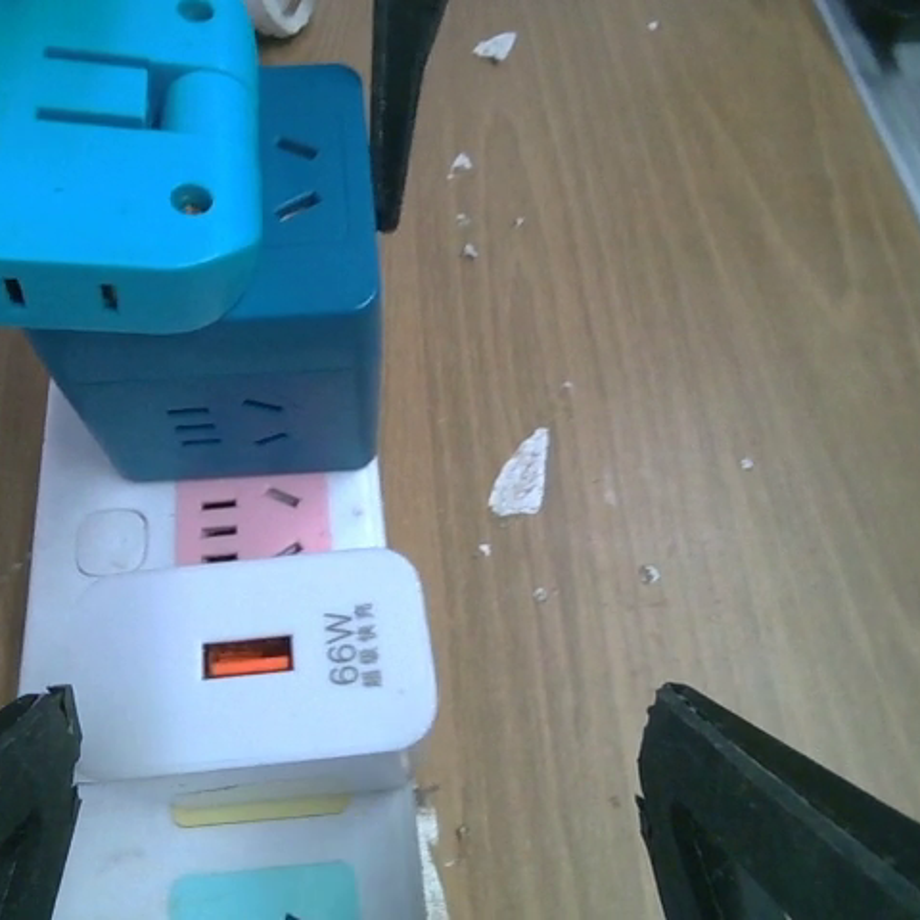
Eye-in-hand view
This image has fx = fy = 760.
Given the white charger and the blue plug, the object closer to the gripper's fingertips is the white charger.
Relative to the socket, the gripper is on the right.
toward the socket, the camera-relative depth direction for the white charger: farther
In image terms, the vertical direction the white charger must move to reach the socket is up.
